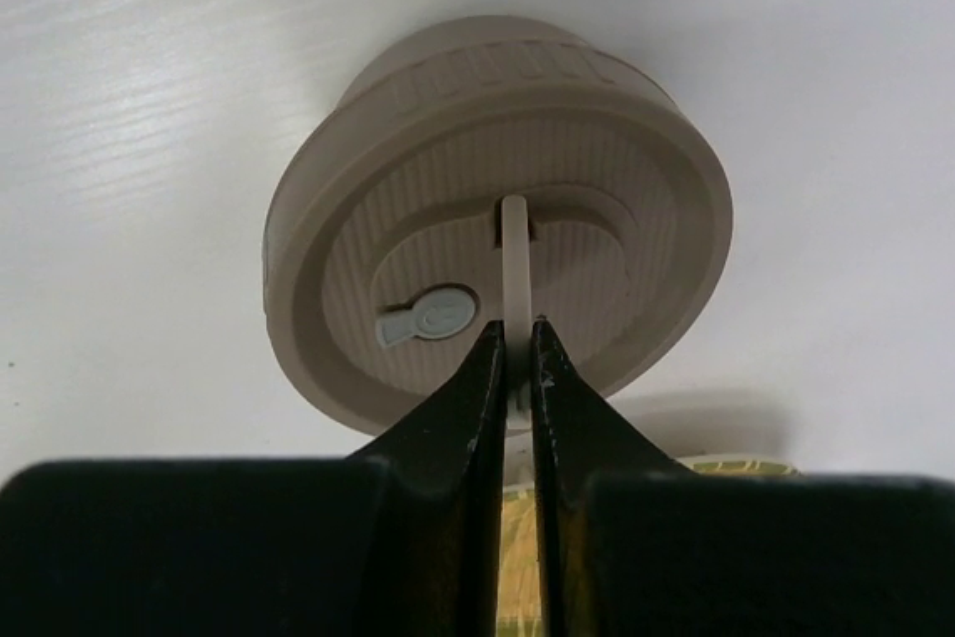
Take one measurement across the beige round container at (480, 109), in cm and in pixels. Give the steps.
Actual size: about 10.1 cm
Opposite edges: (264, 250), (724, 176)
Apparent size = sqrt((724 - 264)^2 + (250 - 176)^2) = 466 px
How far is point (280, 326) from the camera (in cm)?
14.2
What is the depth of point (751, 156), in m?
0.26
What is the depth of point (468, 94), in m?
0.12
